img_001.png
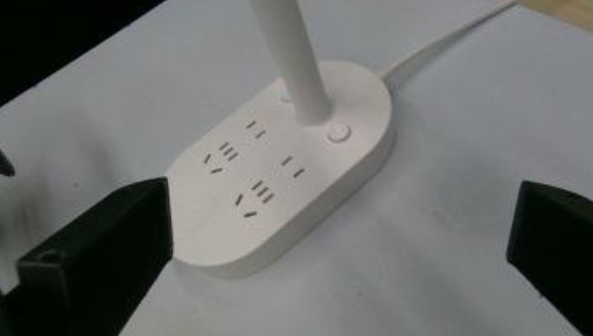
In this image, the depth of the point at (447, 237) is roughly 21 centimetres.
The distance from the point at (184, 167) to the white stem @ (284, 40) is 12 centimetres.
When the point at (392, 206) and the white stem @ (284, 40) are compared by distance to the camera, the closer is the white stem @ (284, 40).
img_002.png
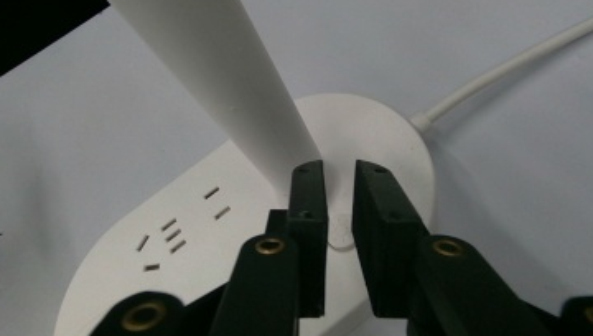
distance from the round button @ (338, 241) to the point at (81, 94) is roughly 27 centimetres
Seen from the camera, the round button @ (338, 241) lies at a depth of 14 centimetres.
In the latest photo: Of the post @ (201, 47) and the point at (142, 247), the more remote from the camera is the point at (142, 247).
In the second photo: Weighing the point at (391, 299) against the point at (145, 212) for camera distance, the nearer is the point at (391, 299).
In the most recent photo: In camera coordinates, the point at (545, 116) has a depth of 17 centimetres.
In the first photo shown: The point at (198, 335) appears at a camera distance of 22 centimetres.
